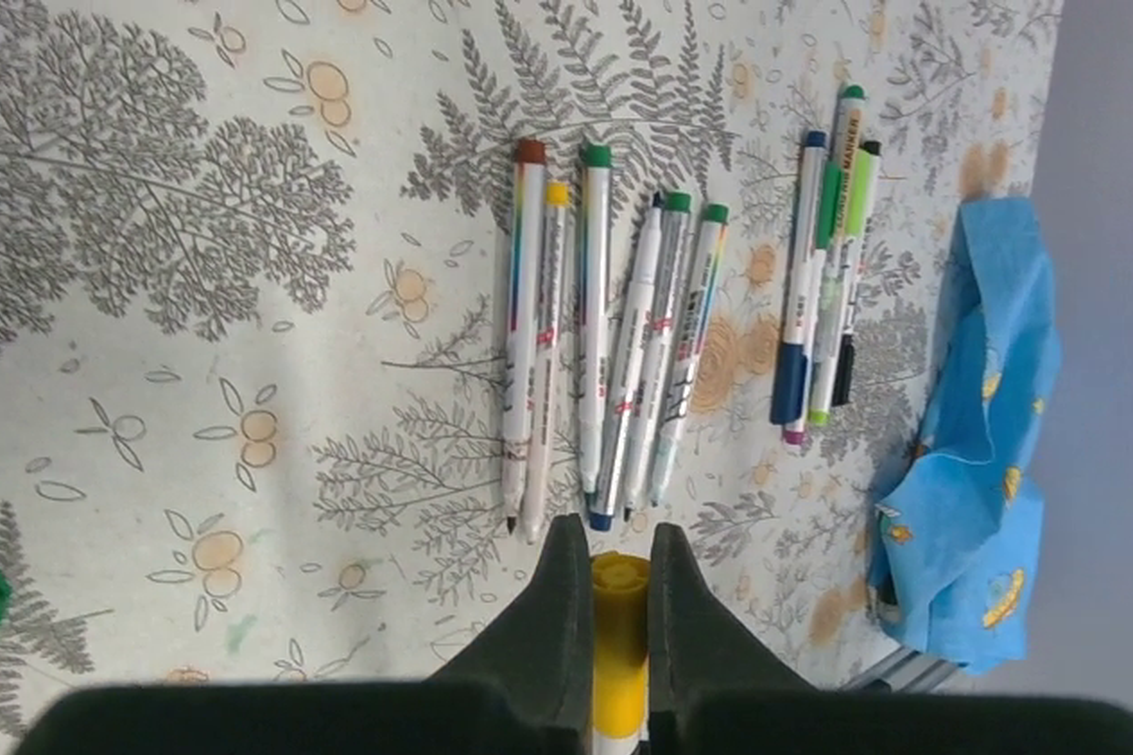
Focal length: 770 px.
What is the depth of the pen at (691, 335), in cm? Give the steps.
Real size ≈ 13.0 cm
Endpoints: (656, 505), (718, 205)
Size in pixels = √((718 − 656)² + (505 − 205)²) = 306 px
Distance = focal length × real size ÷ size in pixels = 770 × 13.0 ÷ 306 = 32.7 cm
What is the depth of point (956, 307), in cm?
52.8
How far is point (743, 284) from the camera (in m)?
0.36
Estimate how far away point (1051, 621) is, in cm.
67.7
